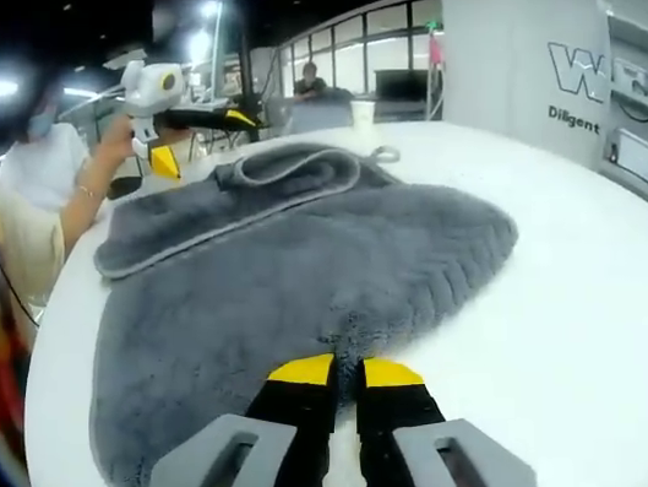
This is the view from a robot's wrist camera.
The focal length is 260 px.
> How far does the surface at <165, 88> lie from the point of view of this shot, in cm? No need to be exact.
24 cm.
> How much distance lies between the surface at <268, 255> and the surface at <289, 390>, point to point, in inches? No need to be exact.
roughly 5 in
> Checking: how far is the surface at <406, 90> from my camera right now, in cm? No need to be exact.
301 cm.
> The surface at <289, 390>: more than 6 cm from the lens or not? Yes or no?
Yes
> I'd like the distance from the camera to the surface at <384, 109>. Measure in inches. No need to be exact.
Looks like 90 in.
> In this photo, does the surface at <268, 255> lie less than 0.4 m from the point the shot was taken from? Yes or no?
Yes
